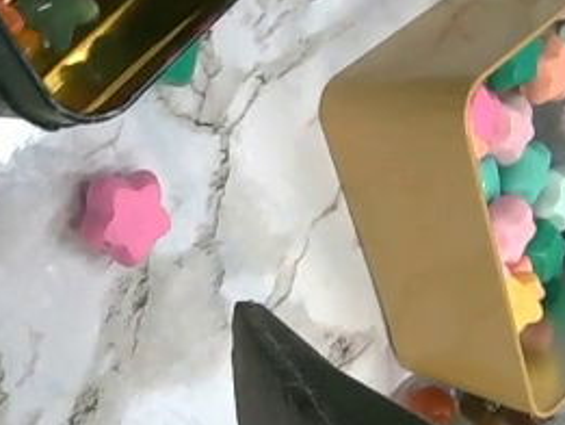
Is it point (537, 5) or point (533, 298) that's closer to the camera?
point (537, 5)
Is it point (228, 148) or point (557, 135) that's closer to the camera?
point (228, 148)
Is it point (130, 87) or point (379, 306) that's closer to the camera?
point (130, 87)
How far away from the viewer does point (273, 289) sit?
26.0 centimetres
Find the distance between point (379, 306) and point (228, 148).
8.7 centimetres
